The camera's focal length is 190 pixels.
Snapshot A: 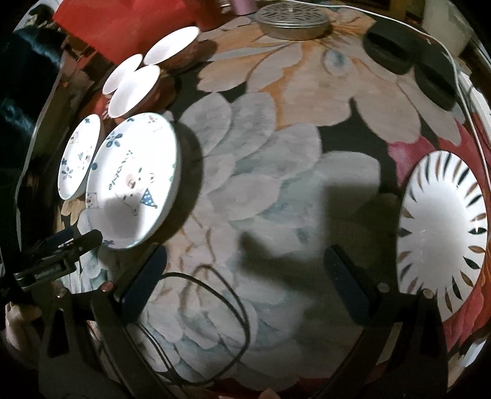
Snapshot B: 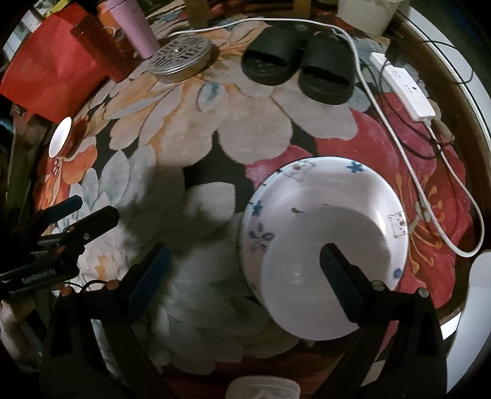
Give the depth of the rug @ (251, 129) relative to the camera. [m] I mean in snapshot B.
Maybe 0.261 m.

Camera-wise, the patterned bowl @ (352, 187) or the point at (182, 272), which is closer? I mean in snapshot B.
The patterned bowl @ (352, 187) is closer to the camera.

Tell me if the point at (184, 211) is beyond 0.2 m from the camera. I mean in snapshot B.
Yes

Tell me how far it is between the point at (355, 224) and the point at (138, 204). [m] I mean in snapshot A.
Around 0.256 m.

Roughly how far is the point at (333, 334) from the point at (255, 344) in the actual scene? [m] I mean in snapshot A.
About 0.084 m.

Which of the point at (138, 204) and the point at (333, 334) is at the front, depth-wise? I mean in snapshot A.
Closer: the point at (333, 334)

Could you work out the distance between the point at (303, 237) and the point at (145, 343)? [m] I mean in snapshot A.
Just about 0.269 m.

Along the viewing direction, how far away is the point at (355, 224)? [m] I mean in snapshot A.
The camera is 0.161 m from the point at (355, 224).

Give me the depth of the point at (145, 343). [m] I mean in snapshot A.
Looks like 0.185 m.

